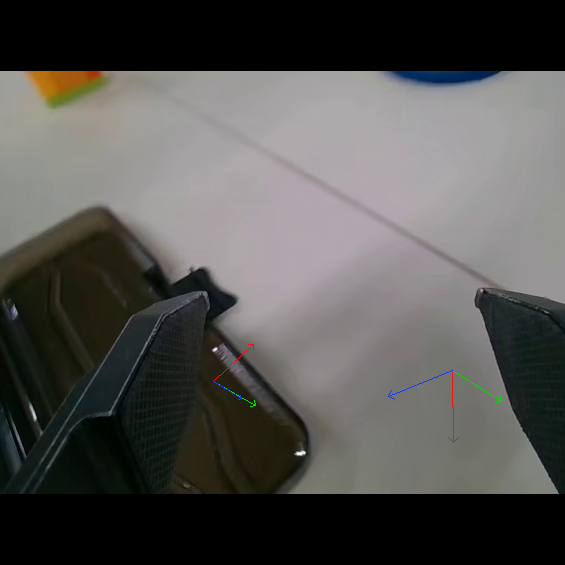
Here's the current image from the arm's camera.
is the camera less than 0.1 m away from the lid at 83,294 No
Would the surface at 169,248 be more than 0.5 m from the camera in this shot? No
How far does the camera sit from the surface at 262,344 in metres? Approx. 0.171 m
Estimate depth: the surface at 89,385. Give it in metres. Approx. 0.062 m
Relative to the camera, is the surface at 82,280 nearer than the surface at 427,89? Yes
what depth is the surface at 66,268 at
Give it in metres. Approx. 0.222 m
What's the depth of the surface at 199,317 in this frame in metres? Approx. 0.097 m
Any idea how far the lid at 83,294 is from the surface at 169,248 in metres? Approx. 0.052 m
